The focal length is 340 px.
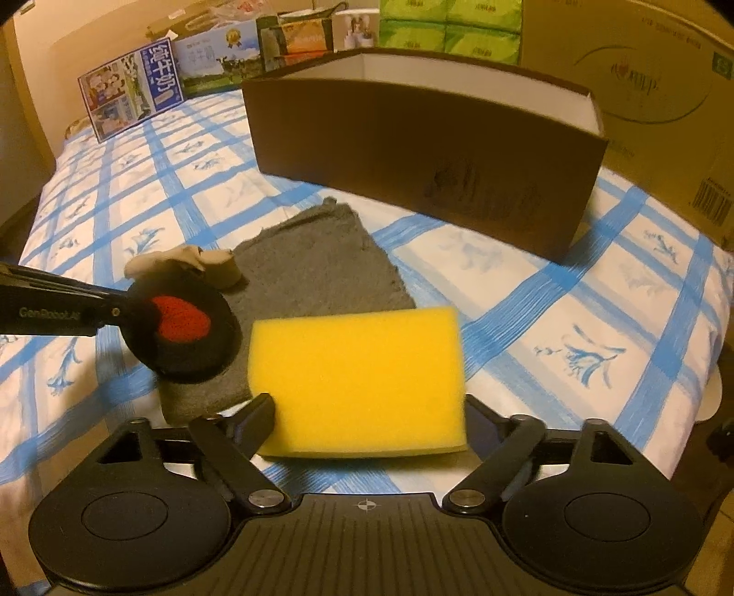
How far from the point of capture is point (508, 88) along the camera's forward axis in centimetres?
35.5

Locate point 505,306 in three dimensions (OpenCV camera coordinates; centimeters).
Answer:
(9.9, -0.6, 22.9)

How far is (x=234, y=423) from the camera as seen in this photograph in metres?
0.097

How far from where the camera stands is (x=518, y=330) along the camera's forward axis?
21.5 cm

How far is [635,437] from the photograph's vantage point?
6.12 inches

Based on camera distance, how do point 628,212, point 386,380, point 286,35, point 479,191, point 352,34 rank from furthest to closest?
point 286,35
point 352,34
point 628,212
point 479,191
point 386,380

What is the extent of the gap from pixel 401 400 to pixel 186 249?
183 millimetres

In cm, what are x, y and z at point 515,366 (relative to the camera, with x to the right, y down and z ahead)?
(9.3, 3.2, 19.8)

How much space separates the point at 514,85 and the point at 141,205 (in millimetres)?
511

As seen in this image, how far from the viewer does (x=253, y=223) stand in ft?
0.999

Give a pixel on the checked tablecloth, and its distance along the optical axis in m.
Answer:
(573,293), 0.234 m

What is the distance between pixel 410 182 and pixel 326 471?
0.236 m

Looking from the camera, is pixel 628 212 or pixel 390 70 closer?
pixel 628 212

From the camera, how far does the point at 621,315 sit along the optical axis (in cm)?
21.6

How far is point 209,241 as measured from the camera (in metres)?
0.293

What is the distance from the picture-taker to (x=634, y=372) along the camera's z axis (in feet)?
0.602

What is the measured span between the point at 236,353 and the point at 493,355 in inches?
6.34

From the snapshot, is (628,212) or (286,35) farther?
(286,35)
